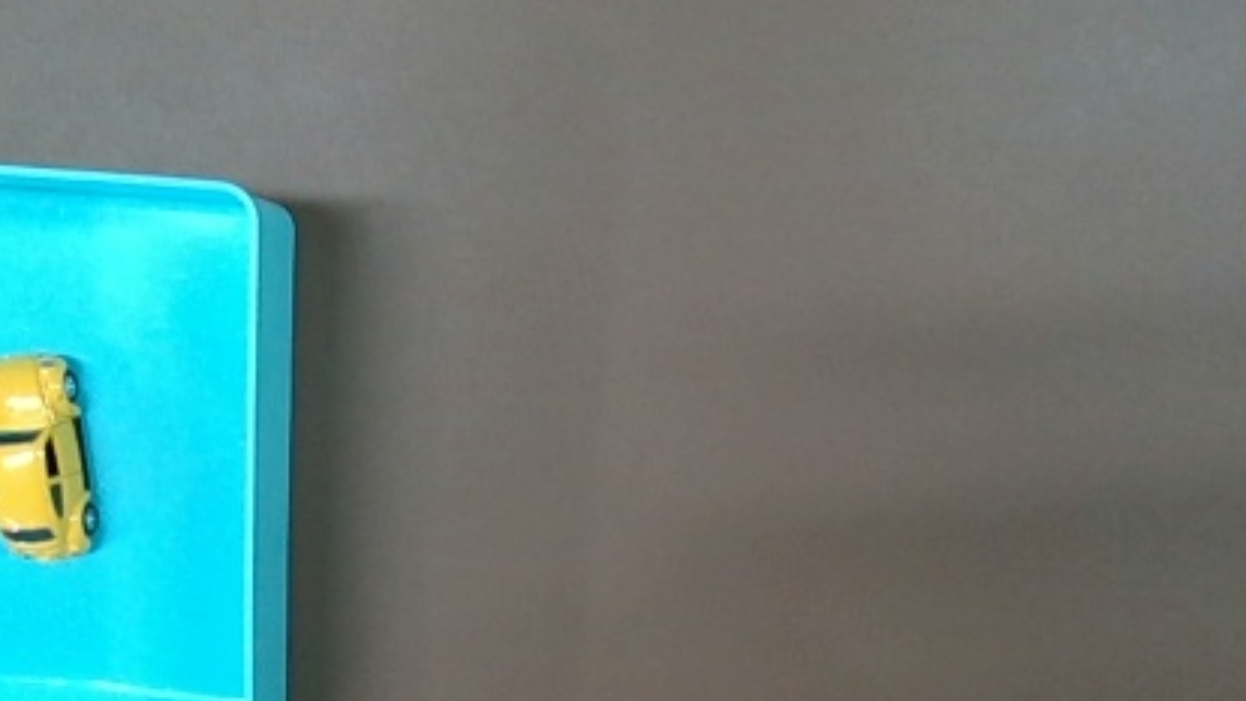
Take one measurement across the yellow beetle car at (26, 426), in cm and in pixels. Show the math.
Real size ≈ 10.1 cm
Edges: (15, 355), (47, 557)
Size in the image = √((47 − 15)² + (557 − 355)²) = 205 px
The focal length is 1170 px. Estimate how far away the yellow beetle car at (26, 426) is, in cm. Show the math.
Depth = focal length × real size / size in the image = 1170 × 10.1 / 205 = 57.6 cm
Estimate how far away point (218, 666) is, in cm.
63.4
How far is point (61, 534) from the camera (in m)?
0.585
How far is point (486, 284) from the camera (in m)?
0.579
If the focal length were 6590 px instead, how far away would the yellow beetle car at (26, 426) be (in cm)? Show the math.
Depth = focal length × real size / size in the image = 6590 × 10.1 / 205 = 324.7 cm
